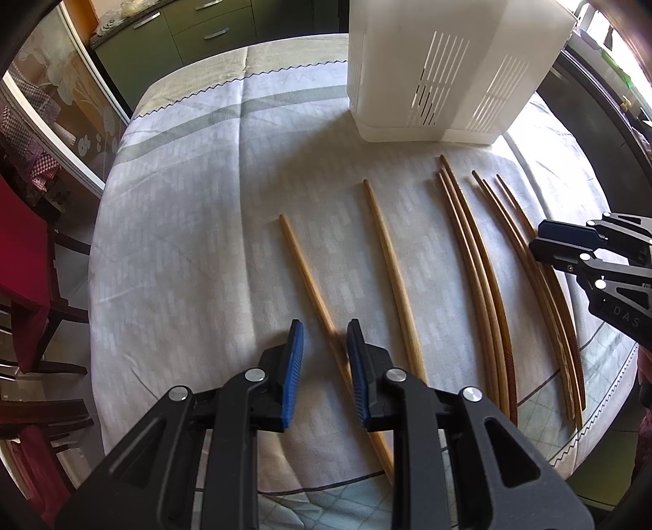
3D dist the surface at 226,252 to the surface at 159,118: 19.0 cm
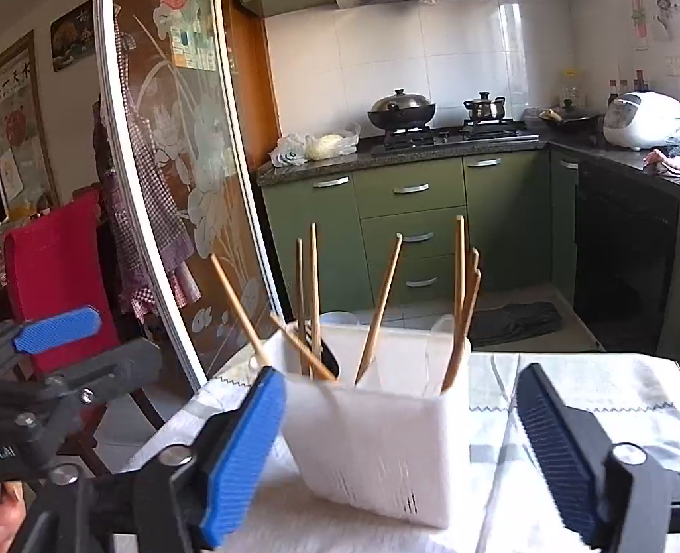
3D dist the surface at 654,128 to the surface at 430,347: 138.0 cm
